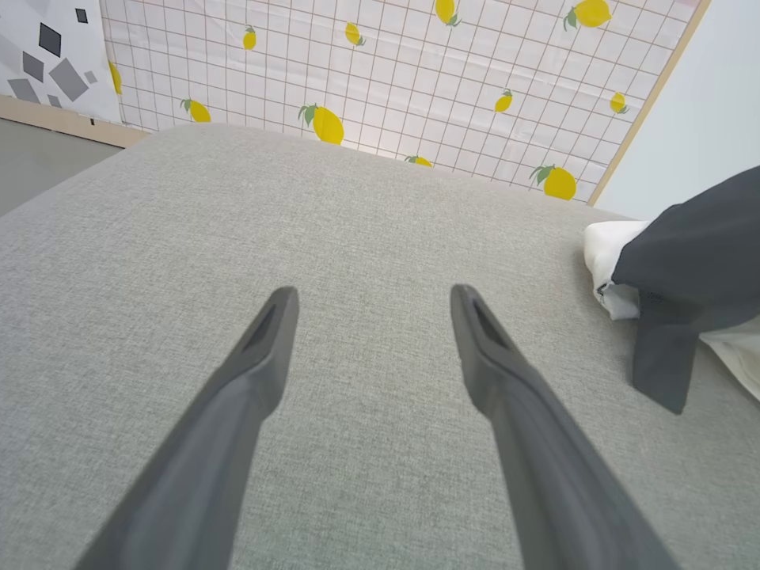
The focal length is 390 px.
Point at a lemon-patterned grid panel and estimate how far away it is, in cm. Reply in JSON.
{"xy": [367, 79], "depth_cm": 86.0}
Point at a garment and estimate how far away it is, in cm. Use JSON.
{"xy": [739, 253], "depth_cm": 19.8}
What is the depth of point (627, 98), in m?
0.80
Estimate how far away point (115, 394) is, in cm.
17.8
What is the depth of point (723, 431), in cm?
21.6
